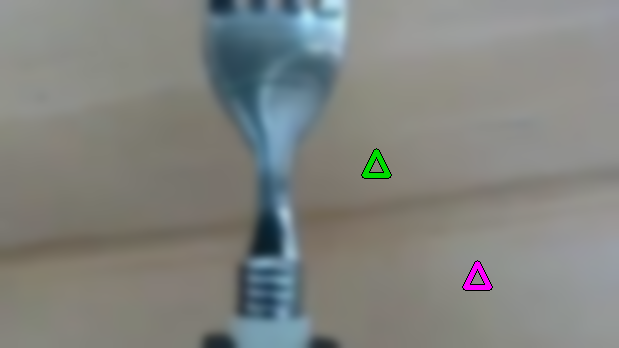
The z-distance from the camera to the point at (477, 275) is 6 in.
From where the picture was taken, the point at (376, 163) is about 6 in away.
